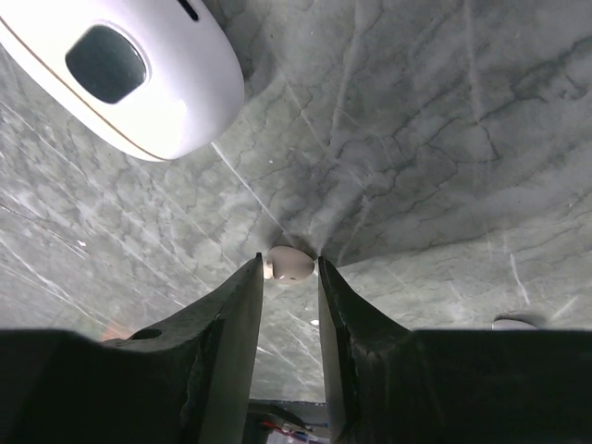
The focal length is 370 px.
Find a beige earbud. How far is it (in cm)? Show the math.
Pixel: (289, 265)
Edge pixels: (266, 259), (312, 273)
Size in pixels = sqrt((312 - 266)^2 + (273 - 259)^2) = 48 px
Actual size ≈ 2.0 cm
Distance = focal length * actual size / size in pixels = 370 * 2.0 / 48 = 15.4 cm
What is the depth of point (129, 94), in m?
0.075
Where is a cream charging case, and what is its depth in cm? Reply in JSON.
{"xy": [144, 69], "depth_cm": 7.0}
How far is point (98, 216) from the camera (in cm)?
17.7
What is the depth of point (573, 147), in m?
0.082
